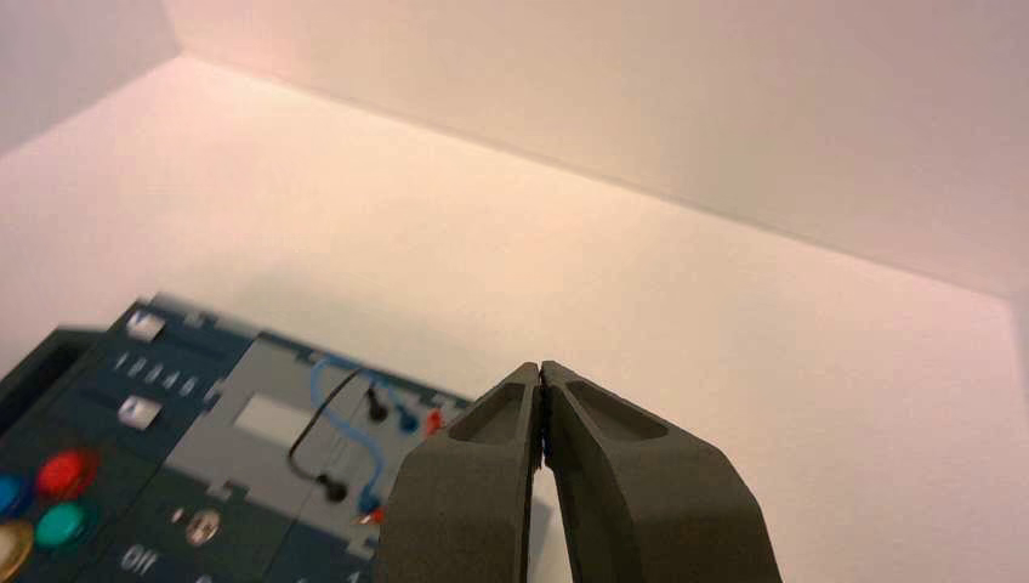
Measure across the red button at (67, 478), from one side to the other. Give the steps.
True size ≈ 2.9 cm
Edge pixels: (67, 451), (67, 499)
Apparent size = 499 - 451 = 48 px
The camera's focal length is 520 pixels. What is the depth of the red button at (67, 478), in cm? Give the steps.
Distance = focal length · true size / apparent size = 520 · 2.9 / 48 = 31.4 cm
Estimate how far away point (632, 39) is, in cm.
50.5
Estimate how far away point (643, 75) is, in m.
0.524
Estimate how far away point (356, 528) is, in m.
0.306
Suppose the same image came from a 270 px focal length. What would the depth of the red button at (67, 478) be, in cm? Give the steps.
Distance = focal length · true size / apparent size = 270 · 2.9 / 48 = 16.3 cm
